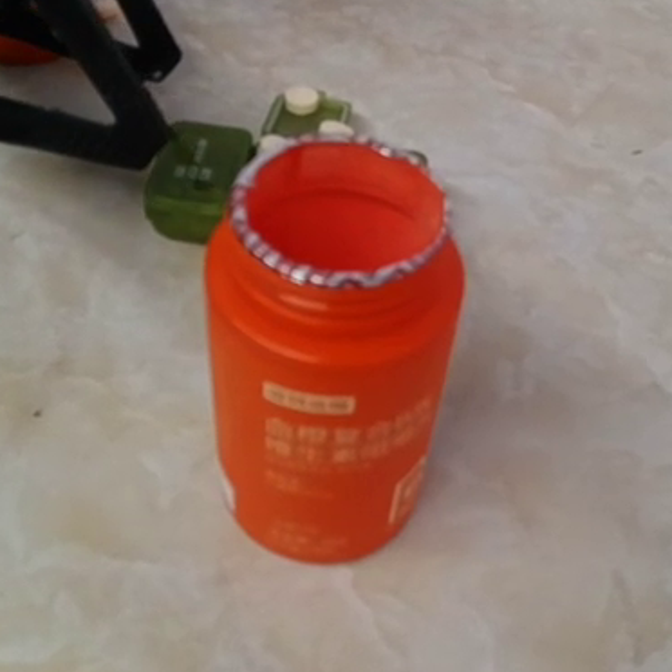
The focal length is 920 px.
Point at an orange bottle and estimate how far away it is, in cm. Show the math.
Position in the image: (331, 255)
Opposite edges: (212, 349), (450, 349)
Span in pixels = 450 - 212 = 238 px
True span ≈ 4.7 cm
Depth = focal length * true span / span in pixels = 920 * 4.7 / 238 = 18.2 cm
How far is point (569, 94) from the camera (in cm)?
38.5
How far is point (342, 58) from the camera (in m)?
0.382
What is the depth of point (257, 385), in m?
0.176
